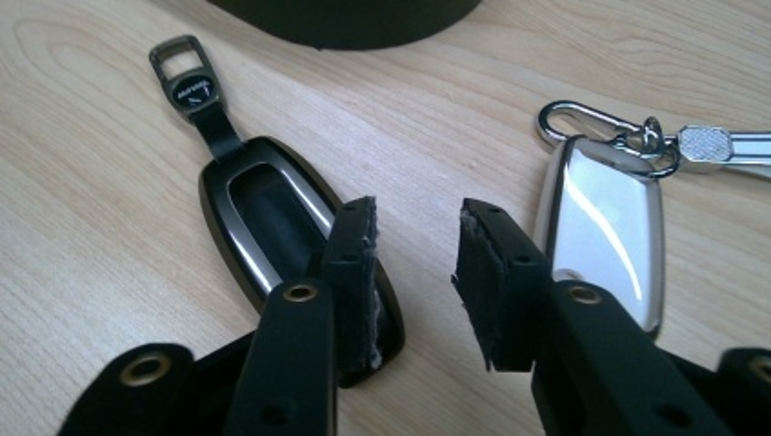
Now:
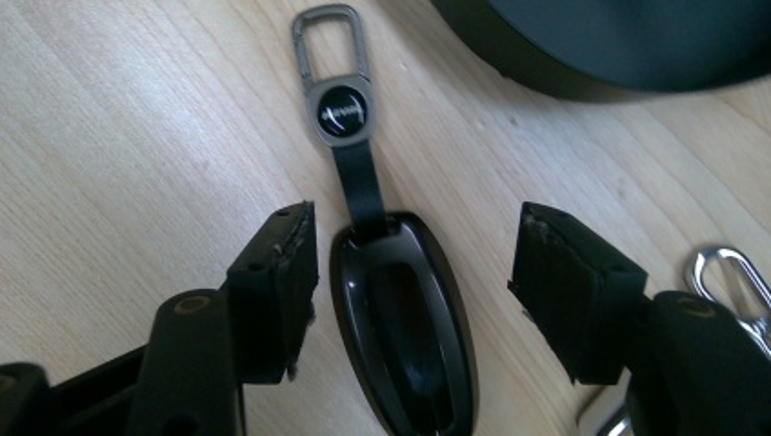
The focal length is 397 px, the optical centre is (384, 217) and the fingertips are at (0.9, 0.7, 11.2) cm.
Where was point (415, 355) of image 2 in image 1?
[302, 241]
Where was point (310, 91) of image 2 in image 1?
[167, 88]
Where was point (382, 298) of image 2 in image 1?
[254, 199]
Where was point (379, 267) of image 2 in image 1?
[242, 173]
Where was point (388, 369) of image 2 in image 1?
[278, 258]
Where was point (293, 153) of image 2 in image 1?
[164, 141]
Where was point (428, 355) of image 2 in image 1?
[312, 235]
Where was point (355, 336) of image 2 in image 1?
[234, 242]
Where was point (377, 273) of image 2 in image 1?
[241, 177]
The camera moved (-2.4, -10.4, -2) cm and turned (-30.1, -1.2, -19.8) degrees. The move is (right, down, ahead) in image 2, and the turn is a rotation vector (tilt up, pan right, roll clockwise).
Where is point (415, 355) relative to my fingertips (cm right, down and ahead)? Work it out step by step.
Same point in image 1: (302, 241)
Lens distortion: small
With the camera's turn undone = (302, 241) rotated by (30.1, 1.2, 19.8) degrees = (336, -11)
Parallax in y = -11 - 355 = -366 px
Pixels from centre = -11 - 217 = -228 px
Depth = (focal length * move down - pixels from centre * move ahead) / parallax = (397 * (-10.4) - (-228) * (-2)) / (-366) = (-4128.8 - 456) / (-366) = -4584.8 / (-366) = 12.5 cm
Right of the camera = (x - centre x) * depth / focal length = (415 - 384) * 12.5 / 397 = 1.0 cm
Down from the camera = (y - centre y) * depth / focal length = (355 - 217) * 12.5 / 397 = 4.3 cm
From the fingertips = (right, down, depth) - fingertips = (1.0, 4.3, 12.5) - (0.9, 0.7, 11.2) = (0.1, 3.6, 1.3) cm
Would the fingertips close on that exact spot? no
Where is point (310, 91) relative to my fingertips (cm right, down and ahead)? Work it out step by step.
Same point in image 1: (167, 88)
Lens distortion: small
With the camera's turn undone = (167, 88) rotated by (30.1, 1.2, 19.8) degrees = (203, -336)
Parallax in y = -336 - 91 = -427 px
Pixels from centre = -336 - 217 = -553 px
Depth = (focal length * move down - pixels from centre * move ahead) / parallax = (397 * (-10.4) - (-553) * (-2)) / (-427) = (-4128.8 - 1106) / (-427) = -5234.8 / (-427) = 12.3 cm
Right of the camera = (x - centre x) * depth / focal length = (310 - 384) * 12.3 / 397 = -2.3 cm
Down from the camera = (y - centre y) * depth / focal length = (91 - 217) * 12.3 / 397 = -3.9 cm
From the fingertips = (right, down, depth) - fingertips = (-2.3, -3.9, 12.3) - (0.9, 0.7, 11.2) = (-3.2, -4.6, 1.1) cm
Would the fingertips close on that exact spot? no
